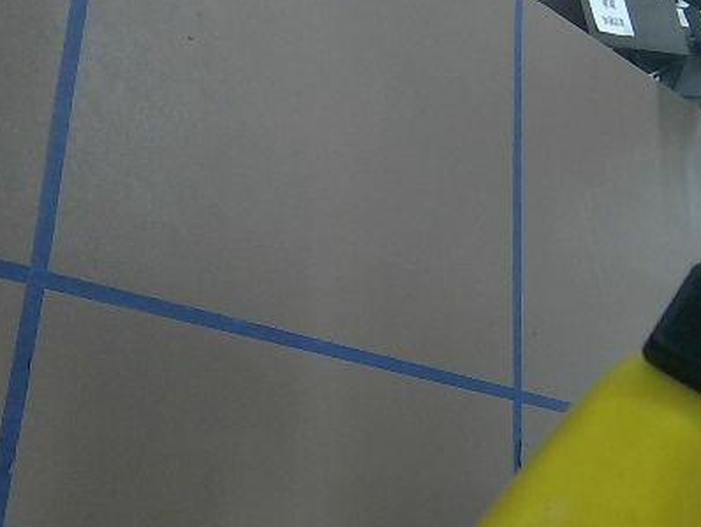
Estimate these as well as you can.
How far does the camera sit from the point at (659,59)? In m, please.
1.064m
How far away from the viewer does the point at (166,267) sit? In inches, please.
19.5in
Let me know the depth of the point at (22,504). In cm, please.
40.8cm
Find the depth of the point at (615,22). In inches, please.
38.9in
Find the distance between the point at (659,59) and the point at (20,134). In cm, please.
85.6cm
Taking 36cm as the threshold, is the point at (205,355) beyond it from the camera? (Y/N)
Y
